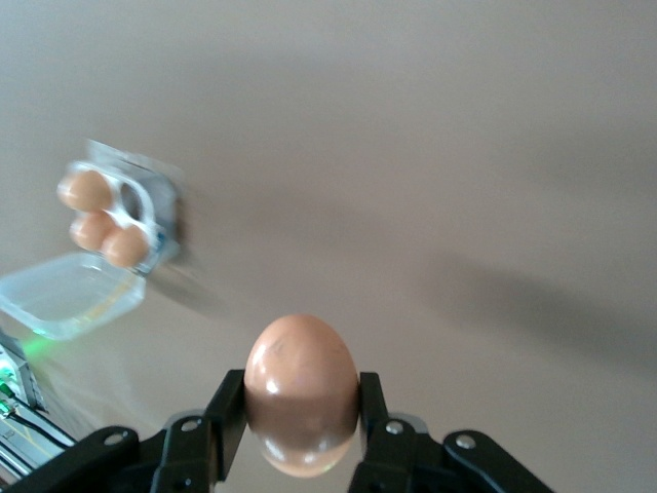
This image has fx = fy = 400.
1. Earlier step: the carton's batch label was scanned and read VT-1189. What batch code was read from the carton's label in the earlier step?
The batch code was VT-1189.
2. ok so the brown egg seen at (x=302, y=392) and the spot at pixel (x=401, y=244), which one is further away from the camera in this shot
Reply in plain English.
The spot at pixel (x=401, y=244) is farther.
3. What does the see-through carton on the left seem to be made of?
Clear plastic
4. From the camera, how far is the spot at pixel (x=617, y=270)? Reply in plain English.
About 0.227 m from the camera.
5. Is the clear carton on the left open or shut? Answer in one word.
Open
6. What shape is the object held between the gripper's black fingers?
It is a rounded oval.
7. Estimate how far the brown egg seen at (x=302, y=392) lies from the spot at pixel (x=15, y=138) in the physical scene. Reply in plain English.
About 0.543 m apart.
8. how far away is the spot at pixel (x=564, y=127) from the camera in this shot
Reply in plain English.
The camera is 0.212 m from the spot at pixel (x=564, y=127).
